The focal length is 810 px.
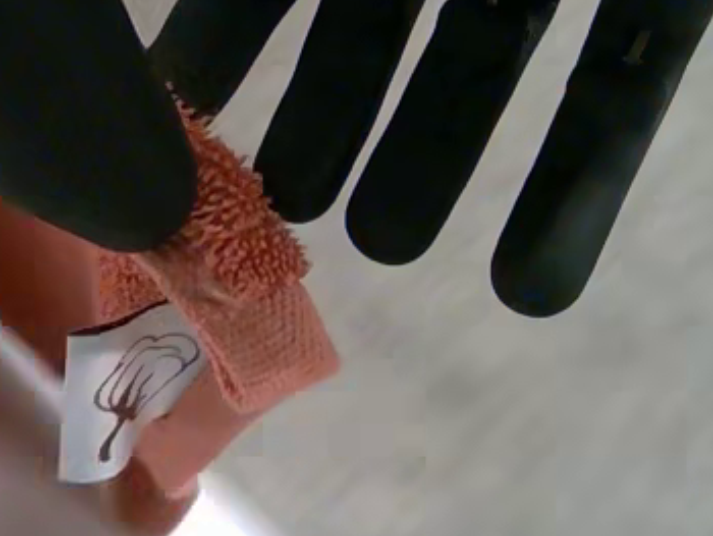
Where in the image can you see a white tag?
[123,396]

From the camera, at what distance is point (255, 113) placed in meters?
0.528

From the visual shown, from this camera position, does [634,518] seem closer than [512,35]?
No

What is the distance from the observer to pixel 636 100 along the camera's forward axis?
12.0 cm

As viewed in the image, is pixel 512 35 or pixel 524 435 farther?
pixel 524 435

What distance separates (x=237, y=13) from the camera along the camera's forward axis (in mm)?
130

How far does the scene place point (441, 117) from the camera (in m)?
0.131

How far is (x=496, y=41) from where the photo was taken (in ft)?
0.426

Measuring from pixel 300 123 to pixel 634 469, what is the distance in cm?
44.9

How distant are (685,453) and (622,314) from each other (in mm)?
95

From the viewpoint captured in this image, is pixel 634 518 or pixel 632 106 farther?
pixel 634 518

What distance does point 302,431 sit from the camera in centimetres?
54.6

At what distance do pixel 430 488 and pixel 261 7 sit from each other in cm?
45.1

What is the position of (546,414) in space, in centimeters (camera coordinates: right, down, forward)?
(12.0, 9.3, 51.9)

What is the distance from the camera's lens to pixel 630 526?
519mm

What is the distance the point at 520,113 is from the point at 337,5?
39.0 cm

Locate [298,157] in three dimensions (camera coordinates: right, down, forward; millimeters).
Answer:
(-10, -18, 134)

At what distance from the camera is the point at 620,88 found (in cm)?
12.1
